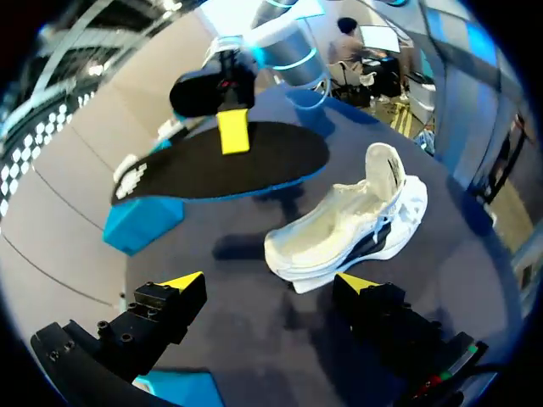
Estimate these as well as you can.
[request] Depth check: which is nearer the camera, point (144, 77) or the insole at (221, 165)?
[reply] the insole at (221, 165)
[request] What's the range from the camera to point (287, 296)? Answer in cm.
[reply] 26.9 cm
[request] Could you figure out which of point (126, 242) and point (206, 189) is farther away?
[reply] point (126, 242)
